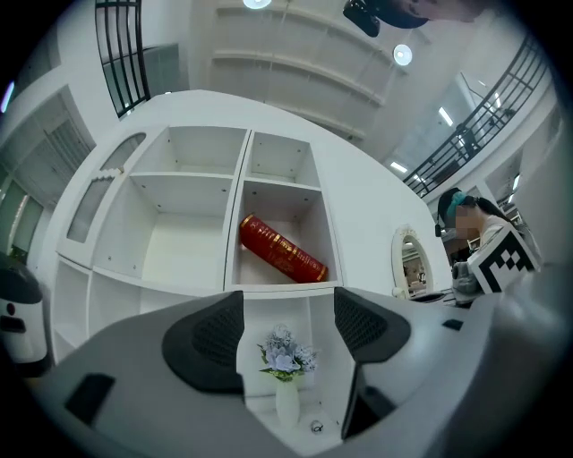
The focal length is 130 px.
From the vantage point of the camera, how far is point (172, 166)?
1.765 ft

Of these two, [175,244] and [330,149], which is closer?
[175,244]

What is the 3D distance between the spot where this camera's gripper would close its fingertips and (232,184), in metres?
0.351

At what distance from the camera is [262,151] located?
608mm

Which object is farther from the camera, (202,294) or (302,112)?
(302,112)

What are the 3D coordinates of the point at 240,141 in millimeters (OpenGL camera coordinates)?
(-221, 394, -551)

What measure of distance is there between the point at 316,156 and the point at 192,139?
1.907 ft

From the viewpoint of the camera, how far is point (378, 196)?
40.65 inches

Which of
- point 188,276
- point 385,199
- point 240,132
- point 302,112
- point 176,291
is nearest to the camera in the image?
point 176,291

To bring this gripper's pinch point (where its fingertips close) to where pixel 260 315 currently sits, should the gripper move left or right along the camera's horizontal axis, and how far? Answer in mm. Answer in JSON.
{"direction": "left", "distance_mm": 109}

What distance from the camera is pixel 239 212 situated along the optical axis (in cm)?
34.5

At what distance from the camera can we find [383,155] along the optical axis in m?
3.835

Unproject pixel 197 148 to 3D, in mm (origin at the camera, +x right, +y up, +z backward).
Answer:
(-446, 382, -540)

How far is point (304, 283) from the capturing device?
1.278 ft

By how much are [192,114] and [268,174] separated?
43.67 inches

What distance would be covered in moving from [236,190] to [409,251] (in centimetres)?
129.0

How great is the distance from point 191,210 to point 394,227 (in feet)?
4.372

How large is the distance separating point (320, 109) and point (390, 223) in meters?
3.998

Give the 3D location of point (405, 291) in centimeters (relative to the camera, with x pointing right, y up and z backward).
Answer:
(69.0, -38.4, -59.8)

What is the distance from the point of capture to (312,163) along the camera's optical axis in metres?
0.539

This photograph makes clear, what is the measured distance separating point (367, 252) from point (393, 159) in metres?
5.198

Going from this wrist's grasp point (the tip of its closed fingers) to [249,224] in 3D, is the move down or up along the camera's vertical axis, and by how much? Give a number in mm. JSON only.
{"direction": "up", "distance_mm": 59}

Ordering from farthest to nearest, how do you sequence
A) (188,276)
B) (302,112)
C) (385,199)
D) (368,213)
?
(302,112)
(385,199)
(368,213)
(188,276)

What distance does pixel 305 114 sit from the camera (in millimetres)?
3283

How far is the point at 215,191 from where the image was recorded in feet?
1.367

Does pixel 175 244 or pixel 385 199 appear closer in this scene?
pixel 175 244

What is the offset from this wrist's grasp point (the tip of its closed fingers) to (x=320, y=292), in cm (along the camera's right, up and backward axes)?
(6.8, -10.2, -18.4)
